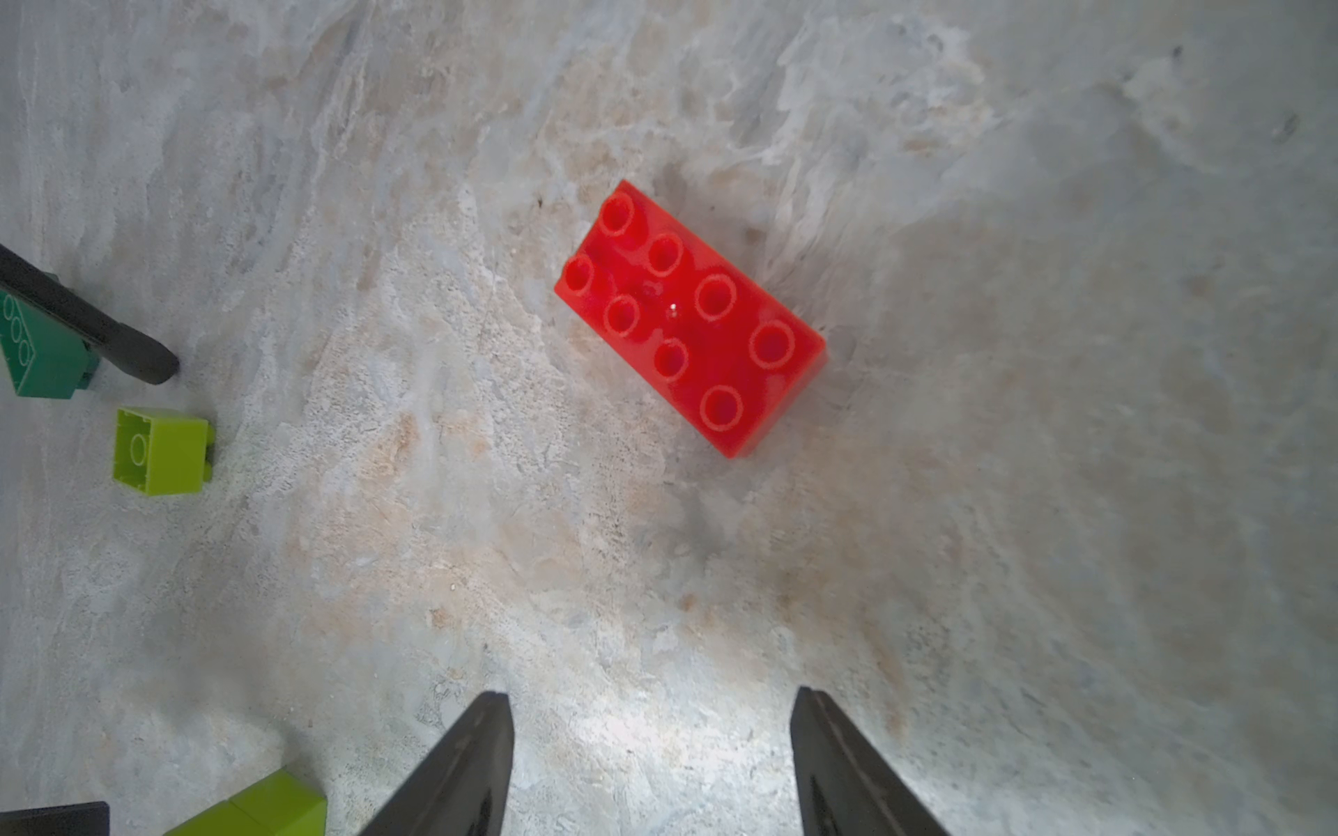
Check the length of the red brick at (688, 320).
Approximately 0.064 m.

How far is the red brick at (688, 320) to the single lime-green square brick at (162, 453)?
Approximately 0.240 m.

